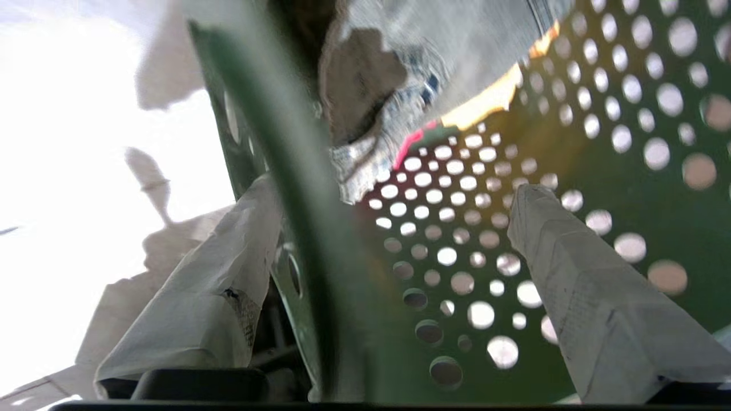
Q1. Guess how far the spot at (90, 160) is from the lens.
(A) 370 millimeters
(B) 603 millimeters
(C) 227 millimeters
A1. (A)

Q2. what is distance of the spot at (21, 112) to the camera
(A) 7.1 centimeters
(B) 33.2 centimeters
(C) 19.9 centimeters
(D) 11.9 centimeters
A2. (B)

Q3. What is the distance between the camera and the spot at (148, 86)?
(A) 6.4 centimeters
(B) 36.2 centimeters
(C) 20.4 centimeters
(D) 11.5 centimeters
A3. (B)

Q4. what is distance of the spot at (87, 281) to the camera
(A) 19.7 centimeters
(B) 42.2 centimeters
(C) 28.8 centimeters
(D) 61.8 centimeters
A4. (B)

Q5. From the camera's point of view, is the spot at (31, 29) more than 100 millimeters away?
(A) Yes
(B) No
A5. (A)

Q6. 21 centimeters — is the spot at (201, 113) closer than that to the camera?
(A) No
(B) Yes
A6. (A)

